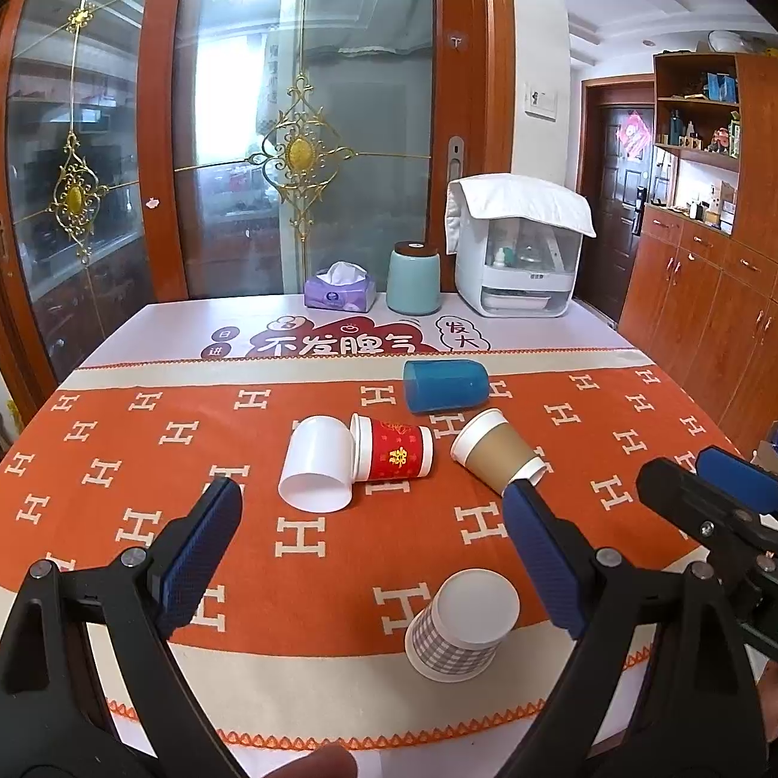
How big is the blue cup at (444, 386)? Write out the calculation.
True span ≈ 11.1 cm
Edge pixels: (404, 387), (489, 385)
Span in pixels = √((489 − 404)² + (387 − 385)²) = 85 px
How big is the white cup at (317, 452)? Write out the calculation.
True span ≈ 9.9 cm
Edge pixels: (313, 513), (321, 415)
Span in pixels = √((321 − 313)² + (513 − 415)²) = 98 px
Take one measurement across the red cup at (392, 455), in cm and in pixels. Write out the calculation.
True span ≈ 5.6 cm
Edge pixels: (391, 423), (393, 480)
Span in pixels = √((393 − 391)² + (480 − 423)²) = 57 px
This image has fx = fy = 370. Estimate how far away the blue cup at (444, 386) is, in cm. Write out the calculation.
Distance = focal length × true span / span in pixels = 370 × 11.1 / 85 = 48.3 cm
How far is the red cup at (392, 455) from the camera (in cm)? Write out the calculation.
Distance = focal length × true span / span in pixels = 370 × 5.6 / 57 = 36.4 cm
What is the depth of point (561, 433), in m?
0.438
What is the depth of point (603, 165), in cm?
248.7
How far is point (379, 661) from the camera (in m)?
0.216
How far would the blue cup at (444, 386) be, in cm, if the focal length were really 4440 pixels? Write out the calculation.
Distance = focal length × true span / span in pixels = 4440 × 11.1 / 85 = 579.8 cm
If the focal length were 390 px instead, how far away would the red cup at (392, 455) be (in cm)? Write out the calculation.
Distance = focal length × true span / span in pixels = 390 × 5.6 / 57 = 38.3 cm
